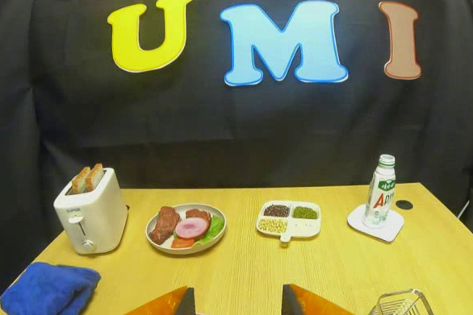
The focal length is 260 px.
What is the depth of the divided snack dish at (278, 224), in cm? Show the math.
Actual span ~ 16.4 cm
Edge pixels: (257, 219), (320, 224)
Apparent span = sqrt((320 - 257)**2 + (224 - 219)**2) = 63 px
Depth = focal length * actual span / apparent span = 260 * 16.4 / 63 = 67.7 cm
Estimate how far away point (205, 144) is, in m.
0.86
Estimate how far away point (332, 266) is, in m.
0.50
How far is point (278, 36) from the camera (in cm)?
67.1
